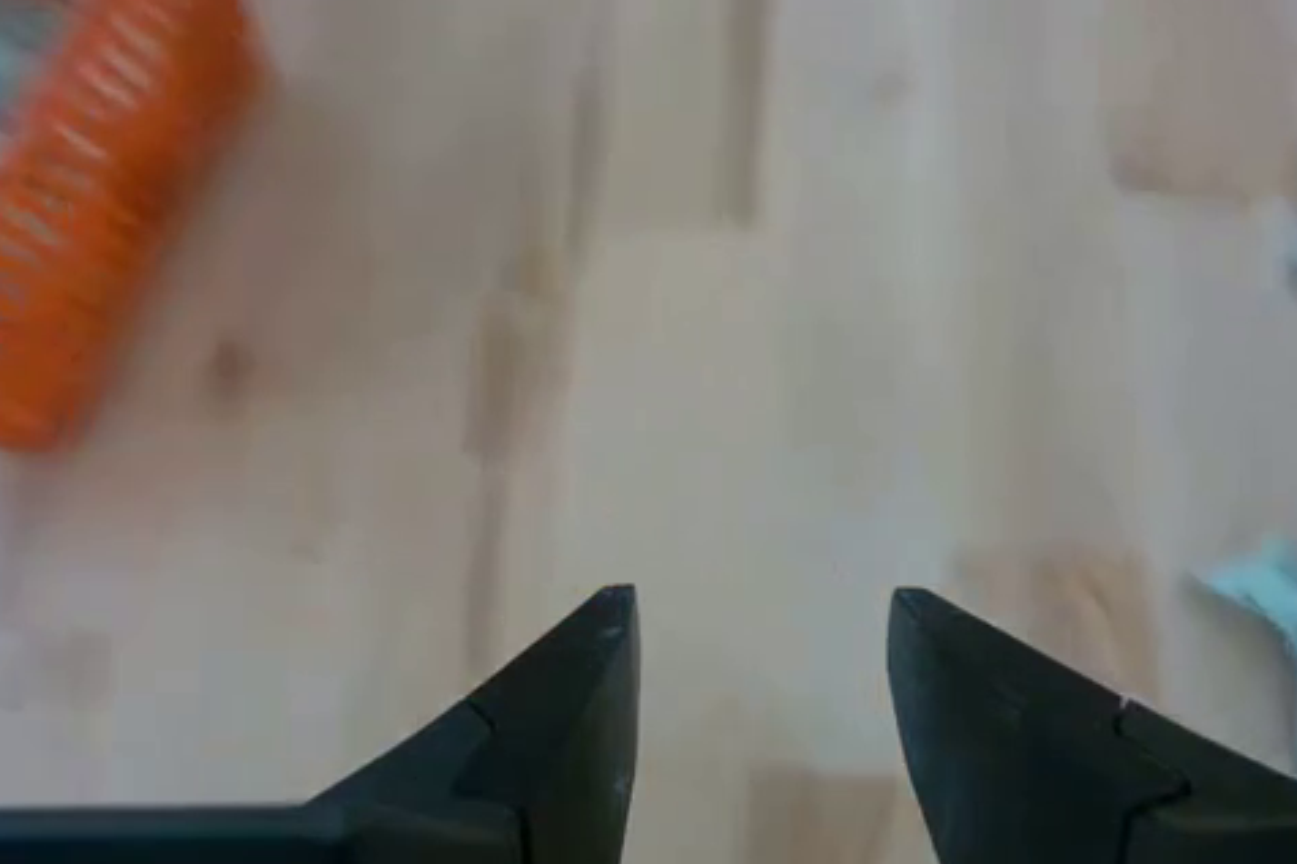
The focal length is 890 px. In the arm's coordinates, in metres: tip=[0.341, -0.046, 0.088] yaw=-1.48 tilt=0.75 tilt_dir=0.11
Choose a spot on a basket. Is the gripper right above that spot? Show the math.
Basket: pixel (20, 282)
Going straight down, the gripper lands at: (744, 716)
Offset right in the picture ≈ -0.149 m
Offset up in the picture ≈ 0.084 m
Picture right, in the arm's axes = (cos(yaw), sin(yaw)) = (cos(-1.48), sin(-1.48)) = (0.091, -0.996)
Picture up, in the arm's axes = (-sin(yaw), cos(yaw)) = (0.996, 0.091)
Move = offset right * picture right + offset up * picture up = -0.149 * (0.091, -0.996) + 0.084 * (0.996, 0.091) = (0.070, 0.156) m
Goal = tip + move = (0.341, -0.046) + (0.070, 0.156) = (0.411, 0.110) m
Distance to move = sqrt(0.070^2 + 0.156^2) = 0.171 m
Lined up (within 0.02 m)? 0.171 >= 0.02, so no
